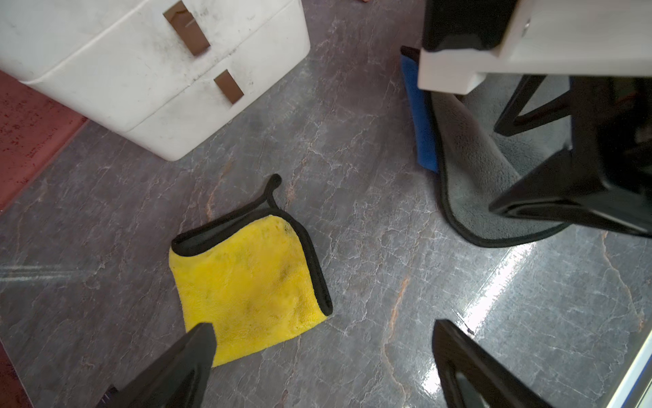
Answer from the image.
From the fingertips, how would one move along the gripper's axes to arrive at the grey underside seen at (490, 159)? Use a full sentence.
The three-part move needed to put the fingertips on the grey underside seen at (490, 159) is 0.184 m to the right, 0.014 m up and 0.182 m forward.

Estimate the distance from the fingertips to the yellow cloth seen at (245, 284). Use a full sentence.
The Euclidean distance from the gripper fingertips to the yellow cloth seen at (245, 284) is 0.190 m.

